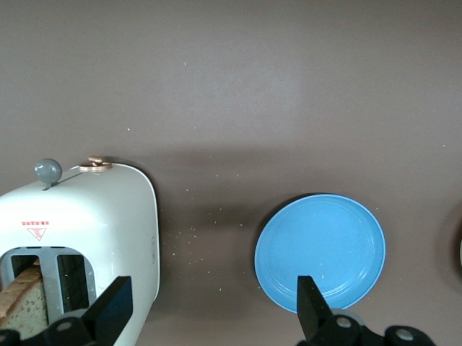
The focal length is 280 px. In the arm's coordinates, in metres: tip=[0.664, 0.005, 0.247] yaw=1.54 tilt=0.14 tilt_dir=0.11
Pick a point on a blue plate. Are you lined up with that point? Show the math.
Blue plate: pixel (323, 237)
Where the gripper would land: (222, 179)
Offset right in the image: about 0.153 m
Offset up in the image: about -0.096 m
Image right, in the arm's axes = (cos(yaw), sin(yaw)) = (cos(1.54), sin(1.54)) = (0.031, 1.000)
Image up, in the arm's axes = (-sin(yaw), cos(yaw)) = (-1.000, 0.031)
Move = offset right * image right + offset up * image up = 0.153 * (0.031, 1.000) + (-0.096) * (-1.000, 0.031) = (0.101, 0.150) m
Goal = tip + move = (0.664, 0.005) + (0.101, 0.150) = (0.765, 0.155) m
Length of the move = sqrt(0.101^2 + 0.150^2) = 0.181 m
Lined up (within 0.02 m)? 0.181 >= 0.02, so no
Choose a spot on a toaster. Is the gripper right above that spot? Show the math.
Toaster: pixel (85, 220)
Where the gripper would land: (222, 179)
Offset right in the image: about -0.122 m
Offset up in the image: about 0.003 m
Image right, in the arm's axes = (cos(yaw), sin(yaw)) = (cos(1.54), sin(1.54)) = (0.031, 1.000)
Image up, in the arm's axes = (-sin(yaw), cos(yaw)) = (-1.000, 0.031)
Move = offset right * image right + offset up * image up = -0.122 * (0.031, 1.000) + 0.003 * (-1.000, 0.031) = (-0.007, -0.122) m
Goal = tip + move = (0.664, 0.005) + (-0.007, -0.122) = (0.657, -0.117) m
Length of the move = sqrt((-0.007)^2 + (-0.122)^2) = 0.122 m
Lined up (within 0.02 m)? 0.122 >= 0.02, so no
